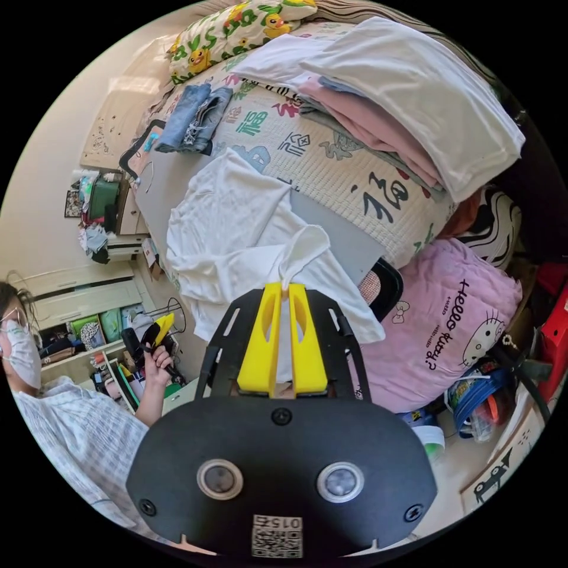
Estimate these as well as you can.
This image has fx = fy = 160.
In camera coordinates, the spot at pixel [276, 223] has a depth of 0.340 metres.
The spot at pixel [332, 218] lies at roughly 0.301 metres from the camera.
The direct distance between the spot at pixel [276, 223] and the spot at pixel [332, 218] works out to 0.120 metres.
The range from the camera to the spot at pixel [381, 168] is 0.239 metres.
